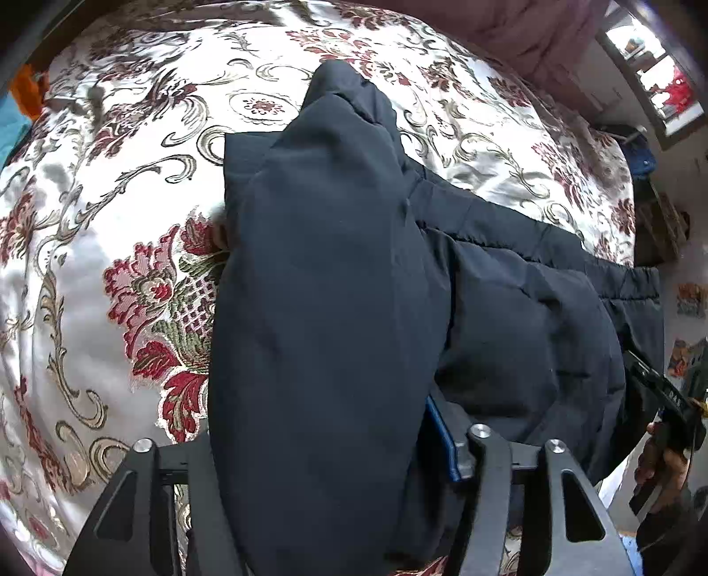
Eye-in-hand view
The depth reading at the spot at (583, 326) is 14.4cm.
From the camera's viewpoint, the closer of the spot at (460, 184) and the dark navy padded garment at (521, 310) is the dark navy padded garment at (521, 310).
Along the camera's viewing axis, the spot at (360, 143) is 10.2cm out.
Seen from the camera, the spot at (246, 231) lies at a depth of 8.2cm.
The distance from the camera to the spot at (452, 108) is 34.6cm.
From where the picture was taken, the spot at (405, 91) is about 28.6cm away.
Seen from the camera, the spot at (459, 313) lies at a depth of 12.2cm.
